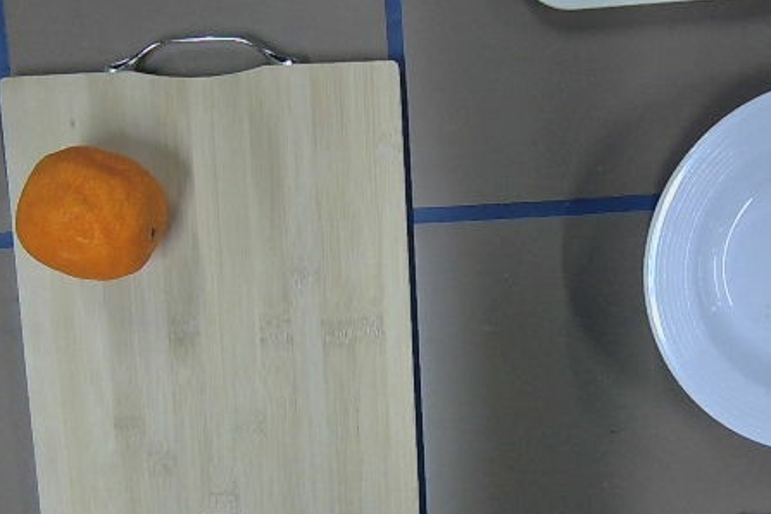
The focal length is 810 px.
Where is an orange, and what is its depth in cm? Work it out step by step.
Location: (94, 211)
Opposite edges: (69, 273), (116, 154)
Apparent size = sqrt((116 - 69)^2 + (273 - 154)^2) = 128 px
Actual size: about 6.9 cm
Depth = focal length * actual size / apparent size = 810 * 6.9 / 128 = 43.7 cm
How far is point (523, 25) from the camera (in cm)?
47.8
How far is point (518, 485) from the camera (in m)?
0.523
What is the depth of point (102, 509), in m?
0.506
